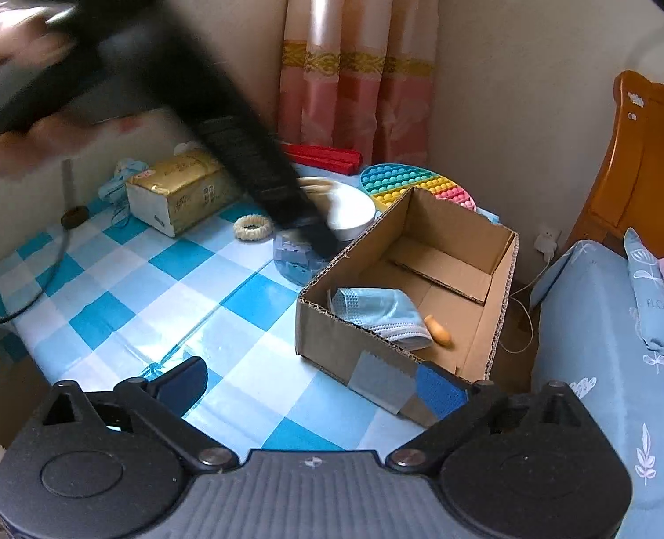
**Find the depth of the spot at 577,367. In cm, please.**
Roughly 55.4 centimeters from the viewpoint.

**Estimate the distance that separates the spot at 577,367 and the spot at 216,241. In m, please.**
I'd say 0.753 meters.

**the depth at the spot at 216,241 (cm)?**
Close to 36.2 centimeters.

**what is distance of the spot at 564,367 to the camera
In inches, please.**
That's 24.2 inches.

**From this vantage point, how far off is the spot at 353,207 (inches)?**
The camera is 12.3 inches from the spot at 353,207.

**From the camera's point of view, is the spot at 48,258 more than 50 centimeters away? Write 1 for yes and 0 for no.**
0

